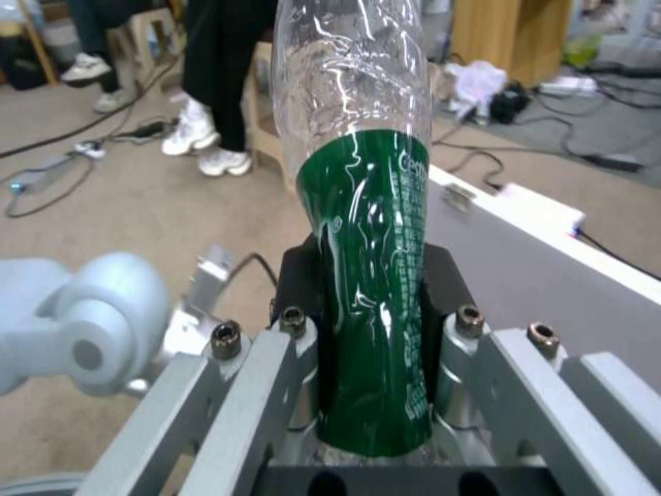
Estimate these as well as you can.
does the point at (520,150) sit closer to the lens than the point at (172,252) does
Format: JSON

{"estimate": false}

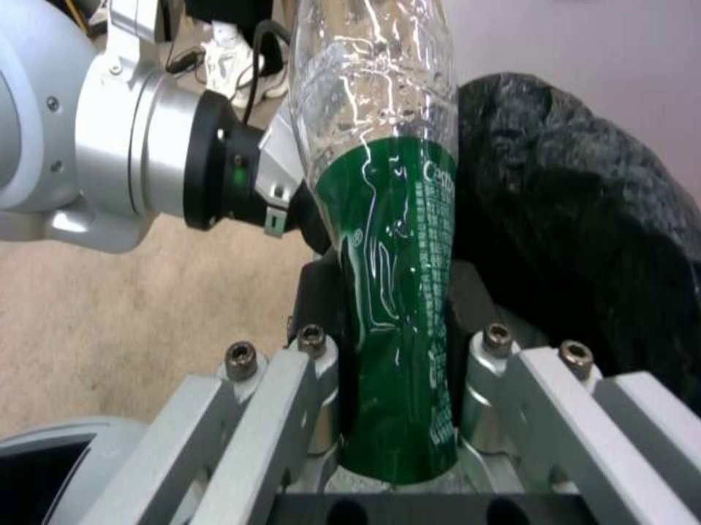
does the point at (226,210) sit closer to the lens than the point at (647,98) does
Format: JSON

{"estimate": true}

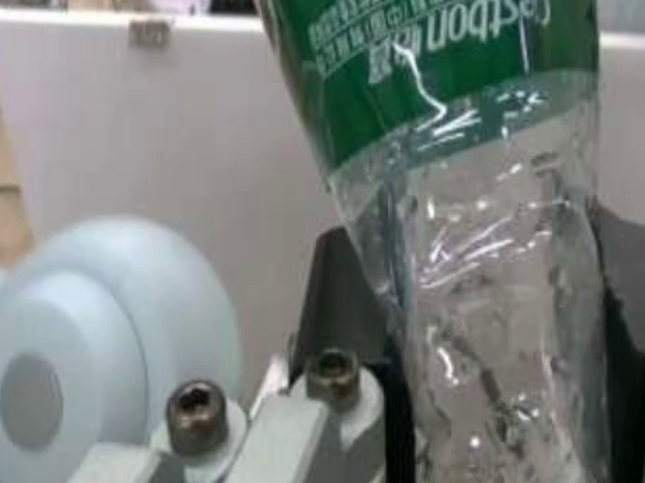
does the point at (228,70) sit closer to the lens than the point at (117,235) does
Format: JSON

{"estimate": false}

